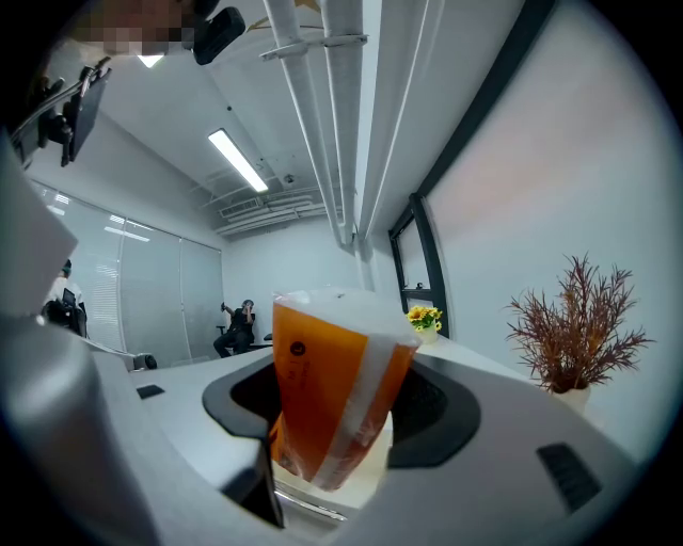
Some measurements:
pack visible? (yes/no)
yes
